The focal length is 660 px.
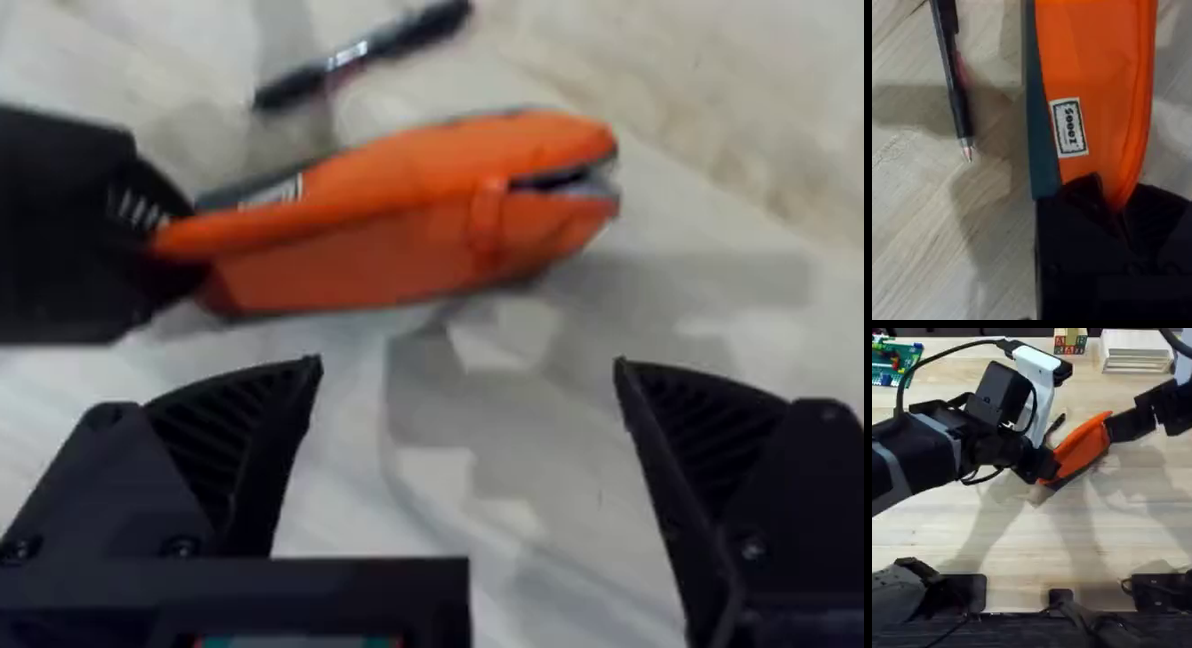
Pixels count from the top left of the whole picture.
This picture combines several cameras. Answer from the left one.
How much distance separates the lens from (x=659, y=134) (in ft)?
1.155

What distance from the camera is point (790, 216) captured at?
0.348 meters

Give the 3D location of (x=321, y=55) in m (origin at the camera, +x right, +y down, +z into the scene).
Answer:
(-0.062, -0.151, 0.369)

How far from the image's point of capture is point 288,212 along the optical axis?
278mm

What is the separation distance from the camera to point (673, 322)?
36.0 cm

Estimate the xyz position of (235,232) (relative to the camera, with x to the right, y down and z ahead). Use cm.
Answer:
(-8.3, -3.9, 28.2)

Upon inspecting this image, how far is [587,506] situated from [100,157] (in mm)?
300

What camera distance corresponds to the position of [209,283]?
0.330 meters

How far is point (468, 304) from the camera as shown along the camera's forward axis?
37.2cm

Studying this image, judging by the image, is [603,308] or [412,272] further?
[603,308]

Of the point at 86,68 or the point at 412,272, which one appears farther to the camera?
the point at 86,68

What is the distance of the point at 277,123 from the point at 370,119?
5.2cm

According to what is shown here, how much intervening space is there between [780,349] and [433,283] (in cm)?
19.8

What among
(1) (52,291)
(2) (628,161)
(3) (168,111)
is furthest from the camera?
(3) (168,111)

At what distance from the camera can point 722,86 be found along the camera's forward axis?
0.346 m

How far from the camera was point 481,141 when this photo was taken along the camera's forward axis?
0.296 metres

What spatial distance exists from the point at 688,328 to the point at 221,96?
0.293 meters
